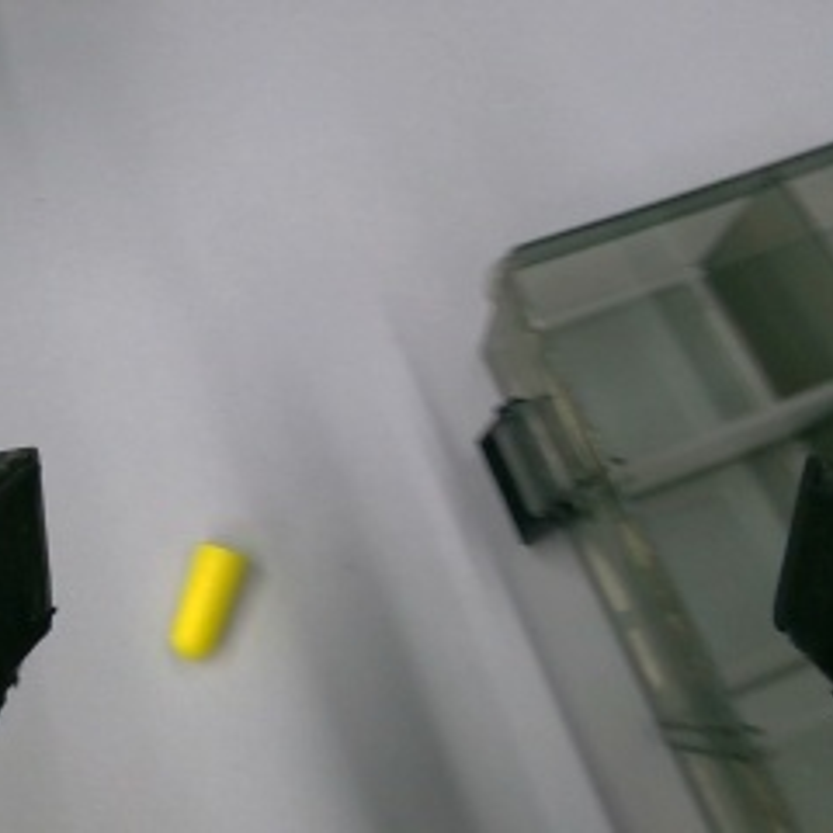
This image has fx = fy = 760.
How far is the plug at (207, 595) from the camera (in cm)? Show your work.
Actual size ≈ 2.5 cm
Endpoints: (187, 659), (224, 547)
Size in the image = √((224 − 187)² + (659 − 547)²) = 118 px
Depth = focal length × actual size ÷ size in the image = 760 × 2.5 ÷ 118 = 16.1 cm
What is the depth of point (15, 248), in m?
0.207
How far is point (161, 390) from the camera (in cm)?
19.1
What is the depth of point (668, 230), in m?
0.166
